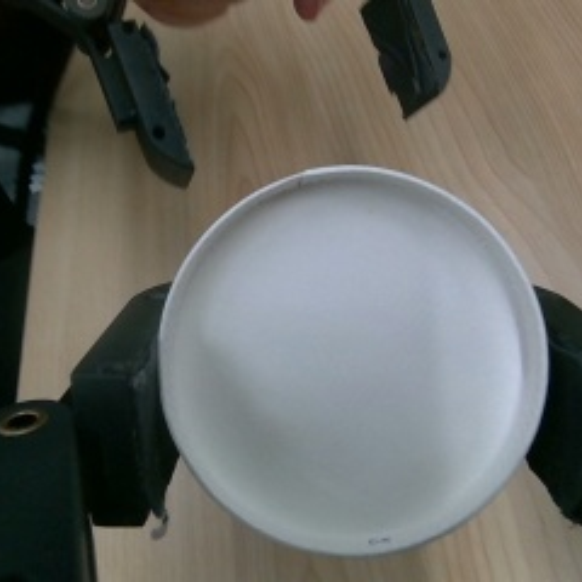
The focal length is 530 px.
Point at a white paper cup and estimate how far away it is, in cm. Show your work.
Location: (352, 338)
Endpoints: (161, 361), (546, 361)
Apparent size = 546 − 161 = 385 px
Real size ≈ 5.5 cm
Distance = focal length × real size / apparent size = 530 × 5.5 / 385 = 7.6 cm
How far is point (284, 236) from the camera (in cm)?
7.9
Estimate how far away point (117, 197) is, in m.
0.30
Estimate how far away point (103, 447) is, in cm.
7.0
